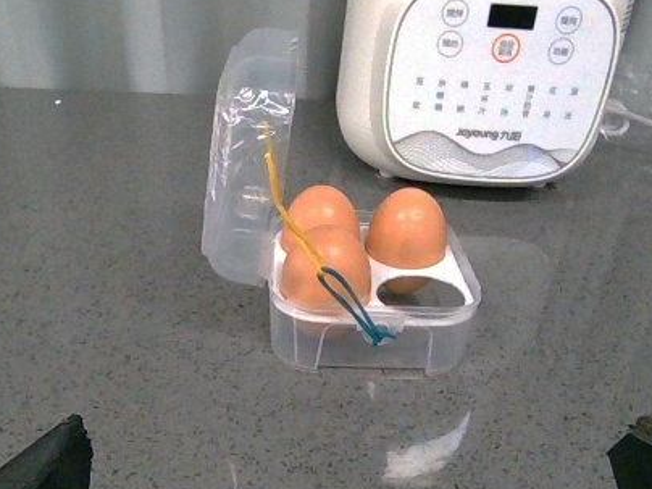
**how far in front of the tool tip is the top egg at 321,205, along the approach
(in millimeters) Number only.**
231

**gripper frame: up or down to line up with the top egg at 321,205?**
down

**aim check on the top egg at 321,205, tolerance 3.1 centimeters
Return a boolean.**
false

